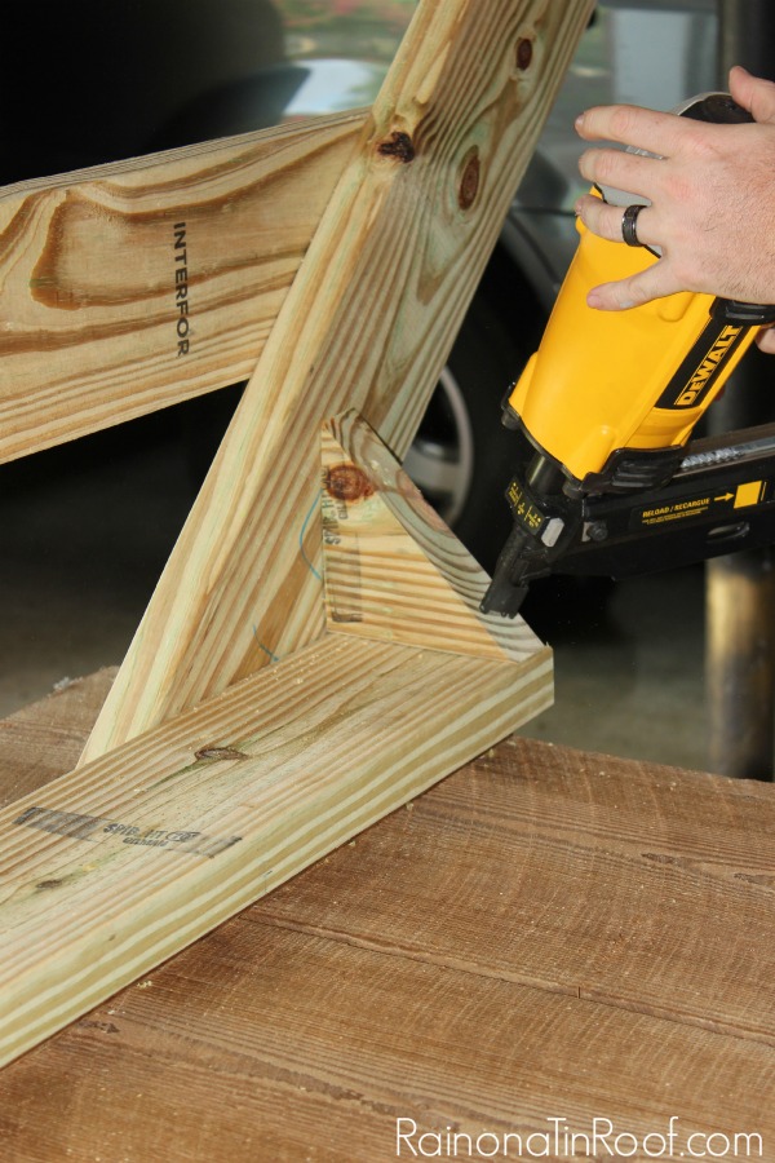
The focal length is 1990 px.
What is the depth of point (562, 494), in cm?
280.5
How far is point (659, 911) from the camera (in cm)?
235.9
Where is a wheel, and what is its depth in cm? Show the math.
Position in the image: (472, 432)
Edges: (469, 551), (487, 297)
Size in pixels = sqrt((487 - 469)**2 + (551 - 297)**2) = 255 px
Actual size ~ 60.0 cm
Depth = focal length * actual size / size in pixels = 1990 * 60.0 / 255 = 468.2 cm
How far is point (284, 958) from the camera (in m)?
2.296
